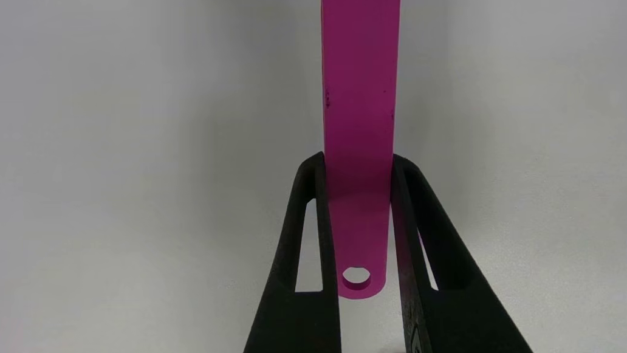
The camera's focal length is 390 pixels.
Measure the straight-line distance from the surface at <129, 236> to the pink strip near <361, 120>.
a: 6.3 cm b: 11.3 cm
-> b
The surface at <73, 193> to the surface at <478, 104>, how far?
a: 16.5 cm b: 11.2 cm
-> a
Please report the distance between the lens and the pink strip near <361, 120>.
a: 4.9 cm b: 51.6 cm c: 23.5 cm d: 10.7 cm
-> d
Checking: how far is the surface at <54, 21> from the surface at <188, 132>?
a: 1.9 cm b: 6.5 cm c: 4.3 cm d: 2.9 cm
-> b
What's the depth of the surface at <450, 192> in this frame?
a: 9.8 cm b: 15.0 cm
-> b
